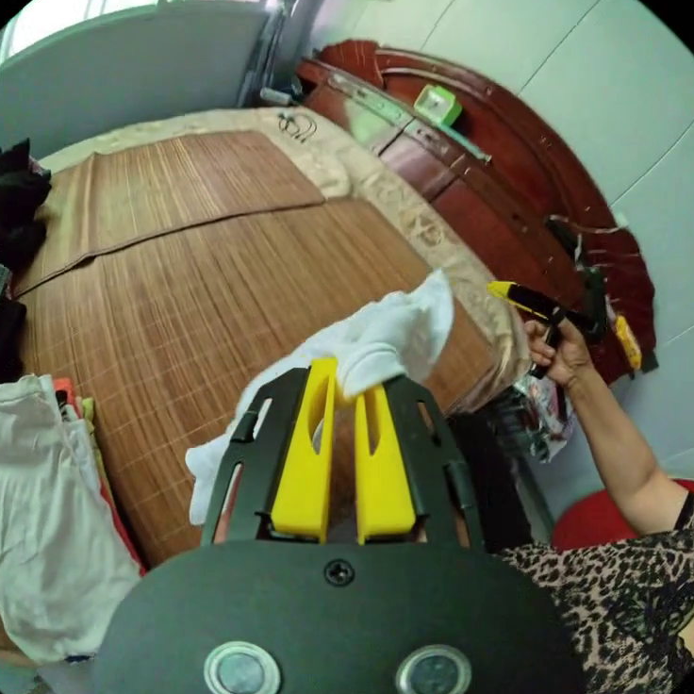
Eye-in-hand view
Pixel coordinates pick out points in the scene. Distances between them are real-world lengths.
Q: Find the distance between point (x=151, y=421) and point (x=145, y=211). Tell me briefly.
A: Approximately 65.8 centimeters.
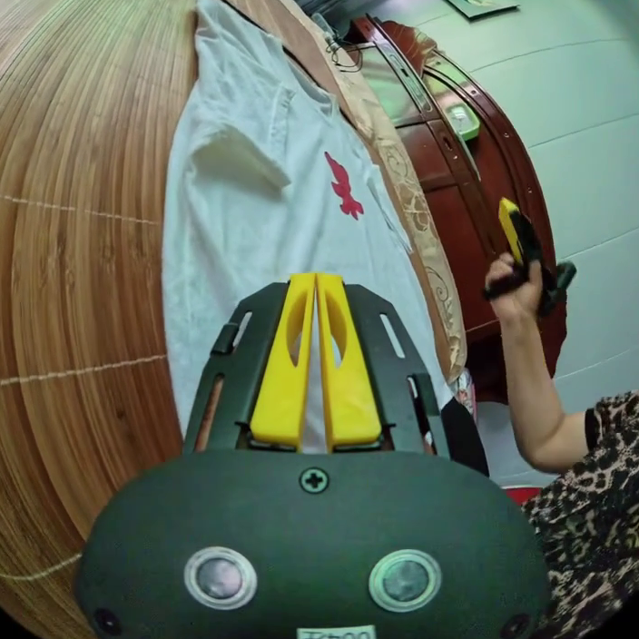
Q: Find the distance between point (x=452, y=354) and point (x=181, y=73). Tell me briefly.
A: Approximately 109.6 centimeters.
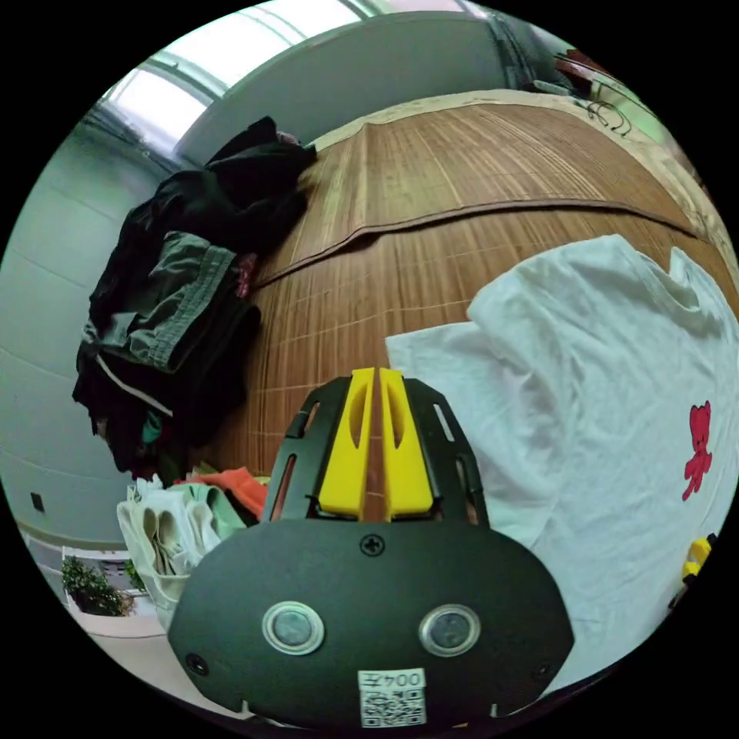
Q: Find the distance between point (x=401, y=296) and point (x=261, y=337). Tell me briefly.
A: Approximately 26.0 centimeters.
